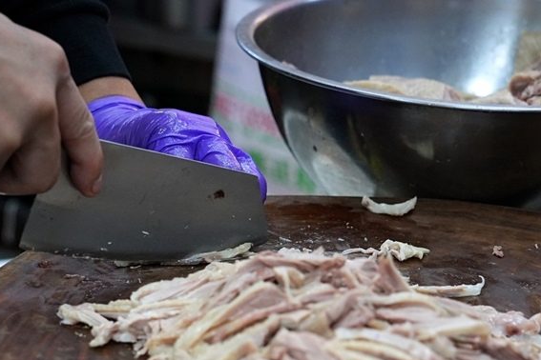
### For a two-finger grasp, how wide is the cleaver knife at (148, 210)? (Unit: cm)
8.0

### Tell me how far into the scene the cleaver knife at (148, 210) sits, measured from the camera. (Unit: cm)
100.8

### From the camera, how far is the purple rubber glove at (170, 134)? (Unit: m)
1.099

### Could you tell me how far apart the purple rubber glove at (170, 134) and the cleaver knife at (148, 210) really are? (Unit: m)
0.113

